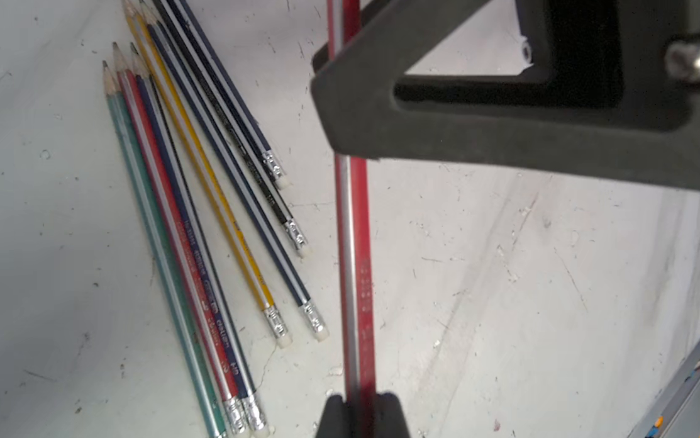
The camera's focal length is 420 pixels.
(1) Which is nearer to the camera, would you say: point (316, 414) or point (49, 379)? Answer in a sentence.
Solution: The closer one is point (49, 379).
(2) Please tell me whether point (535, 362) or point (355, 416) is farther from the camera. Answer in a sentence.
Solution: My answer is point (535, 362).
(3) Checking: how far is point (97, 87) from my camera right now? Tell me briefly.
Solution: Looks like 0.205 metres.
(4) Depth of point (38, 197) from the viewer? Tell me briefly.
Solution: Estimated at 0.193 metres.
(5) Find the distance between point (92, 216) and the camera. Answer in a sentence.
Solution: Point (92, 216) sits about 0.198 metres away.
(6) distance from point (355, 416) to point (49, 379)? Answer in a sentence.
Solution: My estimate is 0.160 metres.
